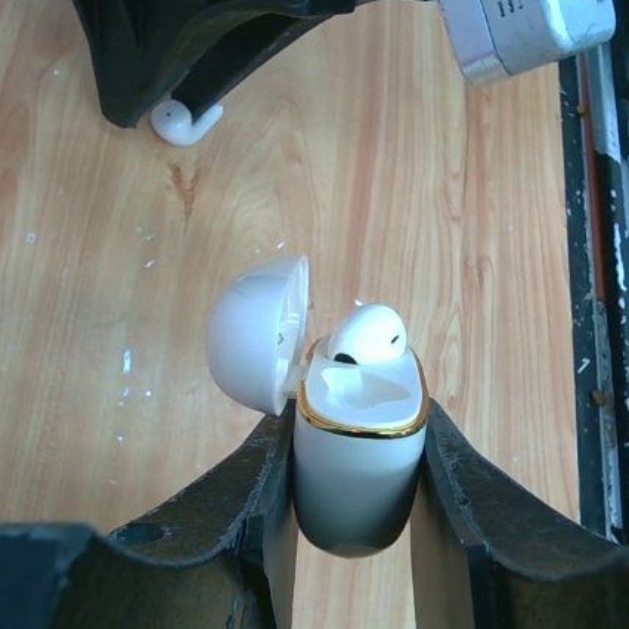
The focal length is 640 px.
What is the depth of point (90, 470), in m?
0.210
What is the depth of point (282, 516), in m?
0.095
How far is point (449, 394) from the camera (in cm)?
28.4
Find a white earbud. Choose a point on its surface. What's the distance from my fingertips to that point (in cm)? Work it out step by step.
Where the fingertips would meet: pixel (358, 410), depth ≈ 14.9 cm
White earbud: pixel (176, 129), depth ≈ 25.1 cm
Forward = object depth - fingertip depth = 25.1 - 14.9 = 10.2 cm
Right of the fingertips ≈ -7.3 cm
Down from the fingertips ≈ -9.9 cm
Straight-line distance = √(forward² + right² + down²) = √(10.2² + (-7.3)² + (-9.9)²) = 16.0 cm
